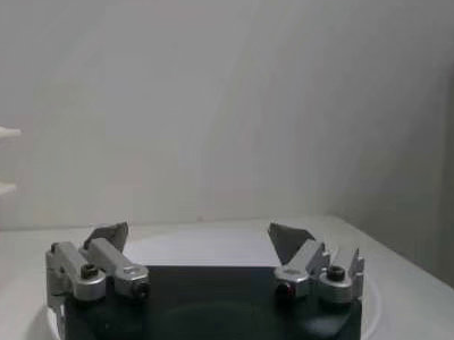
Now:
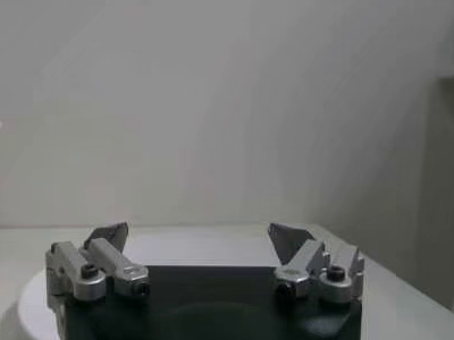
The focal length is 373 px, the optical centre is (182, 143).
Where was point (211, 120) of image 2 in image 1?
[226, 116]
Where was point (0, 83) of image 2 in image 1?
[14, 88]
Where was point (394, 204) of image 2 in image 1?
[415, 195]
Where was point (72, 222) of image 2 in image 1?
[88, 222]
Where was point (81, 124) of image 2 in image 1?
[95, 125]
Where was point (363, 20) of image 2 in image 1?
[379, 8]
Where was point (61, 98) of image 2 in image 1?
[75, 100]
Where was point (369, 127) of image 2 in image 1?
[387, 117]
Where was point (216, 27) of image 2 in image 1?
[227, 22]
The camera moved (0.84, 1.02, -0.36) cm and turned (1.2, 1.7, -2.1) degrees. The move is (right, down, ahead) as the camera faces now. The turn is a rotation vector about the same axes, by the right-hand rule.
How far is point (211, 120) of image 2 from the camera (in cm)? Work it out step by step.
Match in image 1: (226, 116)
Lens distortion: small
Without the rotation = (226, 116) rotated by (-1.2, -1.7, 2.1) degrees = (216, 125)
Parallax in x = 216 − 211 = 5 px, too small to triangulate
Depth by eye ≈ 70.8 cm
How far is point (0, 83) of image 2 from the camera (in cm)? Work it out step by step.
Match in image 1: (14, 88)
Lens distortion: small
Without the rotation = (14, 88) rotated by (-1.2, -1.7, 2.1) degrees = (3, 89)
Parallax in y = 89 − 83 = 6 px, too small to triangulate
Depth by eye ≈ 67.8 cm
